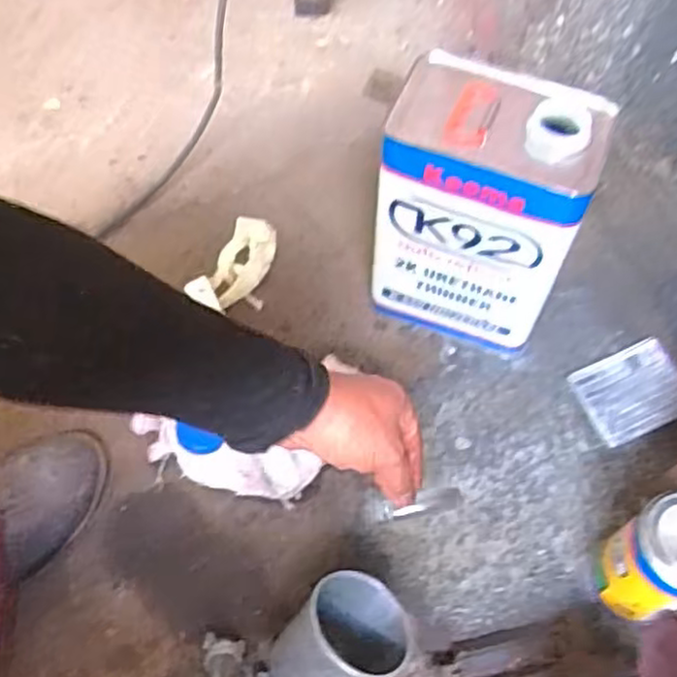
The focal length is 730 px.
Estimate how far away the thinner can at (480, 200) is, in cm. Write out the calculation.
Edge pixels: (515, 72), (440, 332)
Actual size ≈ 24.7 cm
Size in pixels = √((515 - 440)² + (332 - 72)²) = 271 px
Depth = focal length × actual size / size in pixels = 730 × 24.7 / 271 = 66.5 cm
